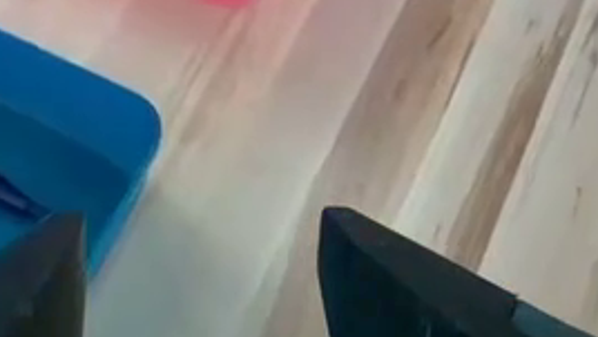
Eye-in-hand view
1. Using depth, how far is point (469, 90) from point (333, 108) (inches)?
3.0
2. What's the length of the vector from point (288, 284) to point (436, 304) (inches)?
11.0
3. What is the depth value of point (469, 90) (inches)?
16.3
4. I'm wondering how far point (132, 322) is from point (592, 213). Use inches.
9.3
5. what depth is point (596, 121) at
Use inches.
16.6
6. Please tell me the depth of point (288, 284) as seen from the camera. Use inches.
14.0
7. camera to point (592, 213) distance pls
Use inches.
15.8
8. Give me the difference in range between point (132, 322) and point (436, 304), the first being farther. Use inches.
10.0
